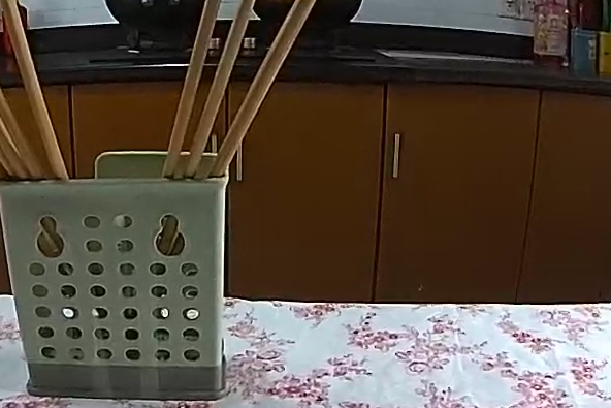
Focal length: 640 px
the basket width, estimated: 127 millimeters
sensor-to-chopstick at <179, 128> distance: 318 millimeters
